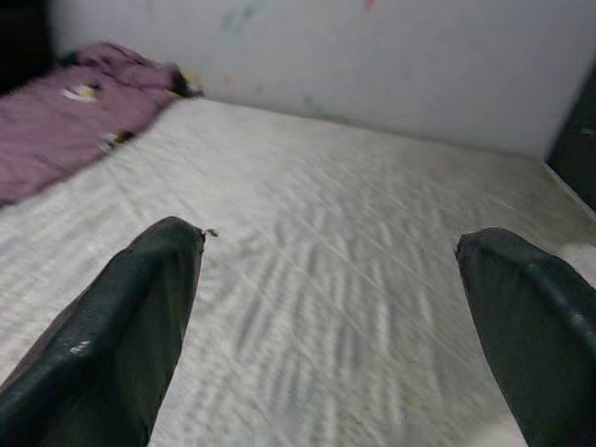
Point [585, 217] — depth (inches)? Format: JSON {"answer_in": 39.8}
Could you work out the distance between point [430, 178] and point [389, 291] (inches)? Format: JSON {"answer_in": 20.9}
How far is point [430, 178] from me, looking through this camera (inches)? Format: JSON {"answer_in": 43.1}
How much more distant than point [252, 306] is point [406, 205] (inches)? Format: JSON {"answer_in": 13.1}
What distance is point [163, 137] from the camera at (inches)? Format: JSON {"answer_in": 43.0}
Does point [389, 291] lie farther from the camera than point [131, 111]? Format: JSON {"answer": false}
